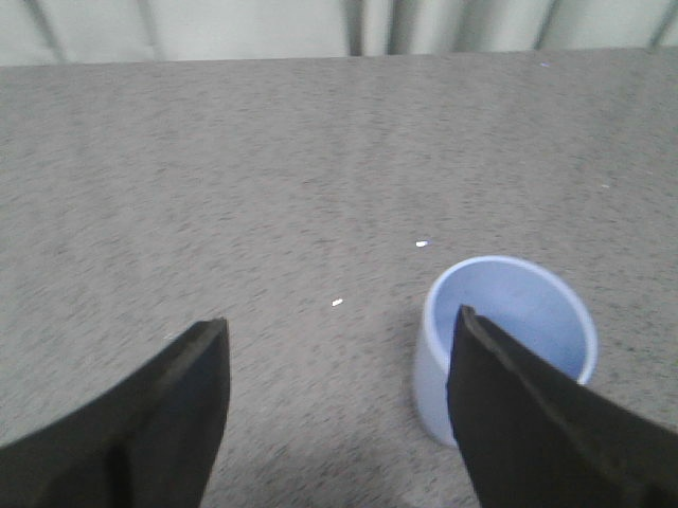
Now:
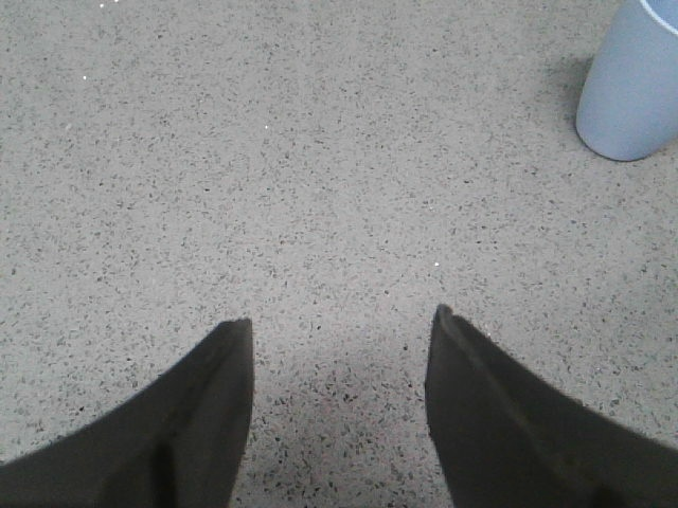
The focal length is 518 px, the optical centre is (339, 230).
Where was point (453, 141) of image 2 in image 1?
hidden
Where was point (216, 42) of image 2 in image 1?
[276, 233]
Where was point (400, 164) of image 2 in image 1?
hidden
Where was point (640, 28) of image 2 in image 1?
out of view
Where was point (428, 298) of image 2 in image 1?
out of view
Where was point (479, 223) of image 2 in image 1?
hidden
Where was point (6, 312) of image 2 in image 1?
out of view
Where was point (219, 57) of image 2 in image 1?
[278, 248]
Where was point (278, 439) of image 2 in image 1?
out of view
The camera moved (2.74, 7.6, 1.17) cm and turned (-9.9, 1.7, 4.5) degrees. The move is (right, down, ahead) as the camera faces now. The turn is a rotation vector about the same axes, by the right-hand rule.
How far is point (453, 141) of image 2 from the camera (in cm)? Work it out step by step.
Same point in image 1: hidden, so can't triangulate
Depth by eye: about 34.9 cm
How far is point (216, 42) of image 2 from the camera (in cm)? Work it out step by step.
Same point in image 1: (276, 233)
Lens distortion: small
Corrected for the turn = (276, 233) rotated by (9.9, -1.7, -4.5) degrees = (256, 148)
Parallax in y = 148 - 42 = 106 px
Pixels from centre = 148 - 230 = -82 px
Depth = (focal length * move down - pixels from centre * move ahead) / parallax = (518 * 7.6 - (-82) * 1.17) / 106 = (3936.8 - (-95.94)) / 106 = 4032.74 / 106 = 38.0 cm
